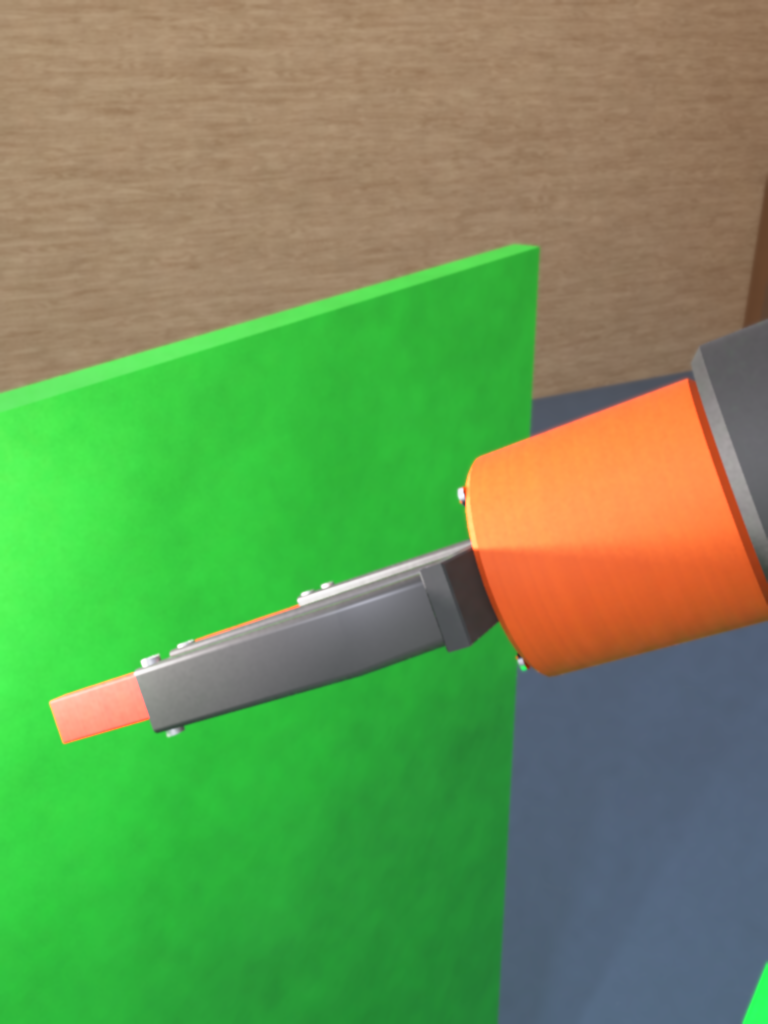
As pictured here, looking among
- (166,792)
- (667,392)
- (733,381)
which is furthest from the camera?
(166,792)

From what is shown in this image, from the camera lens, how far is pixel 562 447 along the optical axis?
0.671 feet

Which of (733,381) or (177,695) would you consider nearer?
(733,381)

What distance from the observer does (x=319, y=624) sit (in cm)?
19.1

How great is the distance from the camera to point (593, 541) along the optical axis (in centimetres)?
19.2

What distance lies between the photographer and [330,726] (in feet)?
1.76

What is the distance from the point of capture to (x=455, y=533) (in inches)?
23.68

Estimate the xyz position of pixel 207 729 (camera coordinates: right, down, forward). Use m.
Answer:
(-0.089, 0.110, 0.443)

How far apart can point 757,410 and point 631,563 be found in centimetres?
4.0

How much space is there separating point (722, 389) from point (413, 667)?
443 mm

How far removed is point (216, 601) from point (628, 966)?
124.2cm

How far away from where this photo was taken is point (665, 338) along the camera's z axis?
3.99 m

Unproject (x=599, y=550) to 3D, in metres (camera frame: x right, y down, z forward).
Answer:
(0.047, 0.008, 0.191)

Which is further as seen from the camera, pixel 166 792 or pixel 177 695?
pixel 166 792

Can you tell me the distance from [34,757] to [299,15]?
9.825 feet

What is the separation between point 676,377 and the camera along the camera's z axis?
4.04 m

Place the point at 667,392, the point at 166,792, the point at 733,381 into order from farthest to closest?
the point at 166,792
the point at 667,392
the point at 733,381

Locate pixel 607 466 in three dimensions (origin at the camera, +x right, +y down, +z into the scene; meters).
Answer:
(0.049, -0.010, 0.194)

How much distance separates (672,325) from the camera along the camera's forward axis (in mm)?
3979

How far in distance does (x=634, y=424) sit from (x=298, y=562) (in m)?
0.29

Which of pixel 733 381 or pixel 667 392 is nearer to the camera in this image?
pixel 733 381

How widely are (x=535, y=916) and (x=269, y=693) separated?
1.43m

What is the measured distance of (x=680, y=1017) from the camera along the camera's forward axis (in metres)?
1.29
